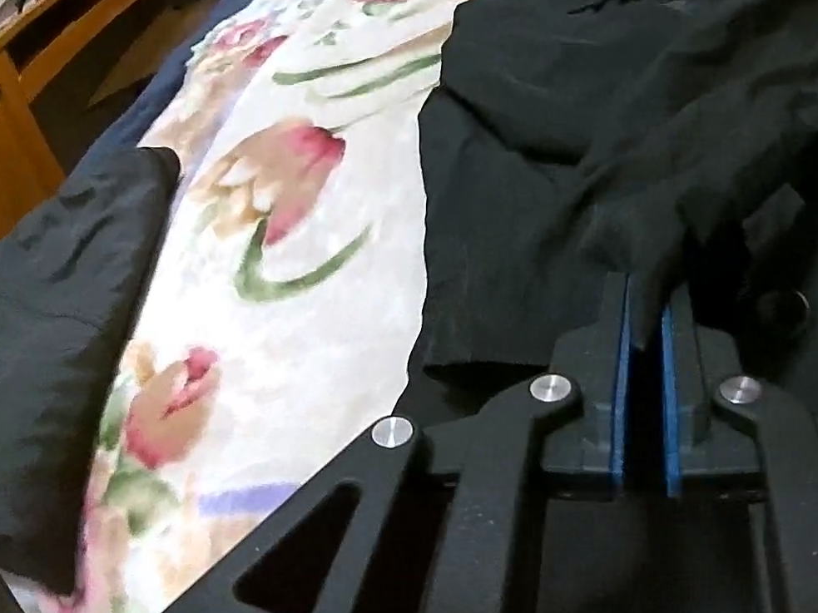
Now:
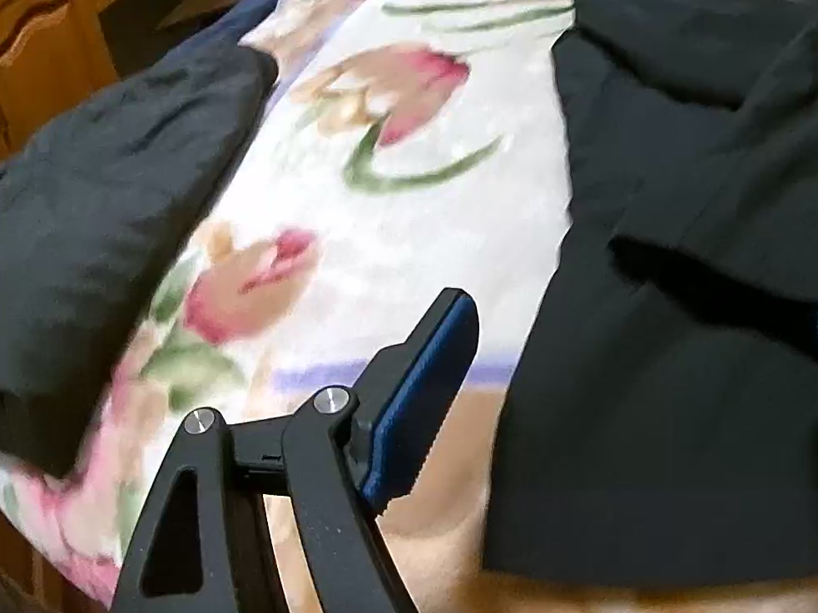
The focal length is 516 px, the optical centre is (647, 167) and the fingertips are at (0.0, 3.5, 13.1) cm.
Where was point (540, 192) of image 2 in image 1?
[400, 290]
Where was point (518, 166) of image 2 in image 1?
[382, 260]
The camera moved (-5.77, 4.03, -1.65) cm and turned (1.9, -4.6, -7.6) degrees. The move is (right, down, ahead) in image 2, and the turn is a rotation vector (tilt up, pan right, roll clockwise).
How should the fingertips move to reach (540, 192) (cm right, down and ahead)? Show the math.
In image 1: (400, 290)
Lens distortion: too large to triangulate
Depth by eye ≈ 25.3 cm
Right of the camera ≈ -5.4 cm
Down from the camera ≈ 1.3 cm
From the fingertips = (right, down, depth) - fingertips = (-5.4, 1.3, 25.3) - (0.0, 3.5, 13.1) = (-5.4, -2.2, 12.2) cm
Between the fingers? no
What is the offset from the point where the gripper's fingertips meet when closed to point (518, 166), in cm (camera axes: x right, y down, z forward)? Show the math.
In image 1: (382, 260)
Lens distortion: too large to triangulate
Depth by eye ≈ 26.9 cm
Right of the camera ≈ -6.9 cm
Down from the camera ≈ 0.0 cm
From the fingertips = (right, down, depth) - fingertips = (-6.9, 0.0, 26.9) - (0.0, 3.5, 13.1) = (-6.9, -3.5, 13.8) cm
Between the fingers? no
